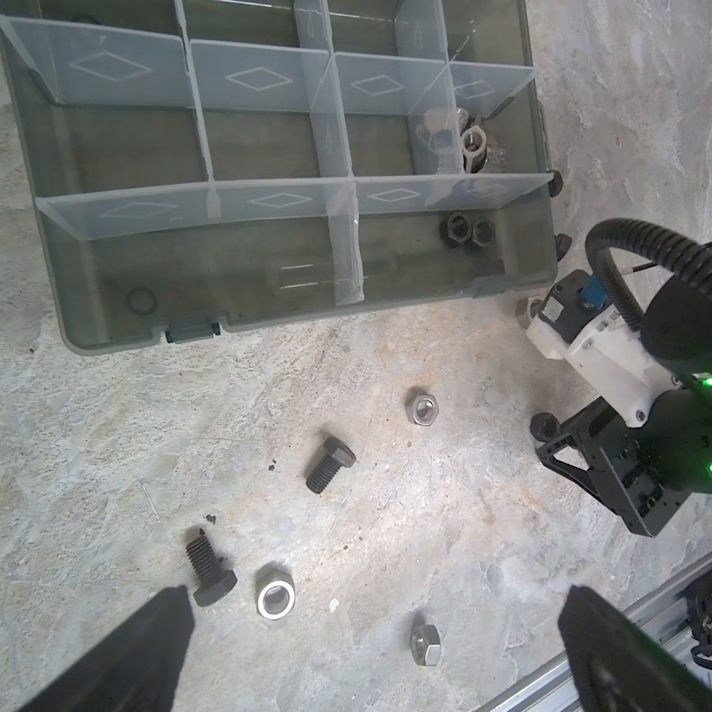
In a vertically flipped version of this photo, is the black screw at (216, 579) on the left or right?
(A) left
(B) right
(A) left

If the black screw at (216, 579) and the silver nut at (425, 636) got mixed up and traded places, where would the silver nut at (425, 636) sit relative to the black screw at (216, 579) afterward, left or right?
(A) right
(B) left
(B) left

